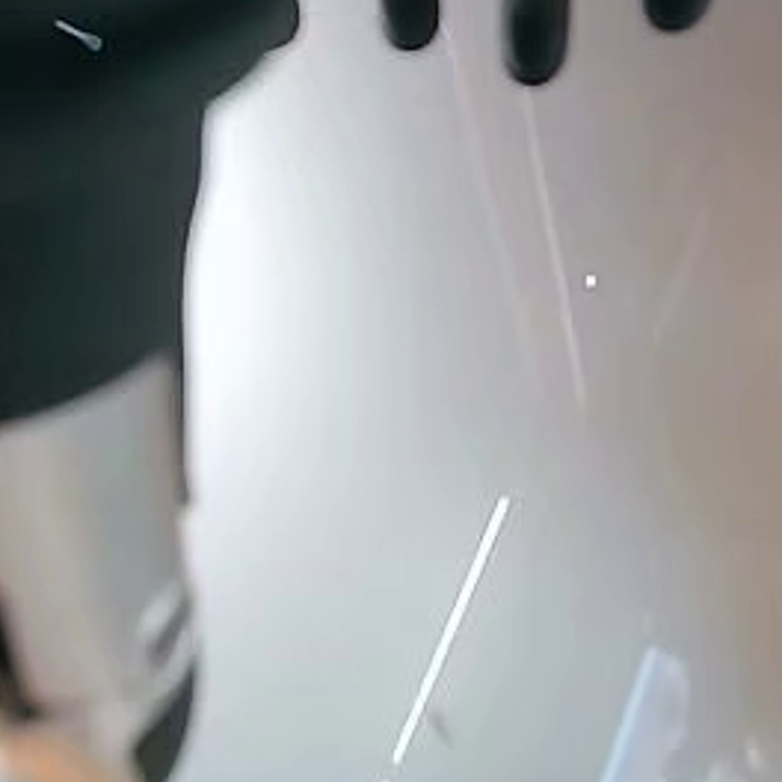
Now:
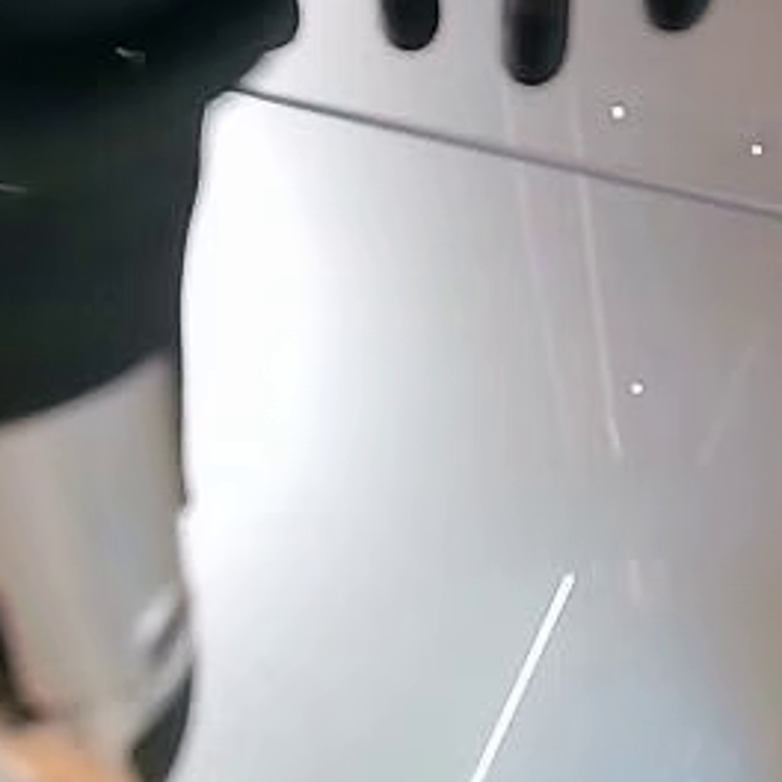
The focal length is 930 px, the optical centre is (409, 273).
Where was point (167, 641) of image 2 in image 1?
on the gripper
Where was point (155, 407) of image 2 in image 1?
on the gripper
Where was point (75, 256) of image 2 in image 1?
on the gripper
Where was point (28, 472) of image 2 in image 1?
on the gripper
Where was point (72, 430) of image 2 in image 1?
on the gripper
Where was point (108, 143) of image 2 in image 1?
on the gripper
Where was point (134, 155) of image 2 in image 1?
on the gripper
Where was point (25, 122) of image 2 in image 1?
on the gripper
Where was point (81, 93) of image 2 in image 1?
on the gripper
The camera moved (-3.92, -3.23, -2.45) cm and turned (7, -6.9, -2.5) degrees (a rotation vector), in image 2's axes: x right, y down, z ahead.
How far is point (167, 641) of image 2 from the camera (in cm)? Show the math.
In image 1: it moves with the camera, so can't triangulate
Estimated depth ~ 8.6 cm
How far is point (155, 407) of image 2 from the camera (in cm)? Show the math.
In image 1: it moves with the camera, so can't triangulate
Estimated depth ~ 7.9 cm
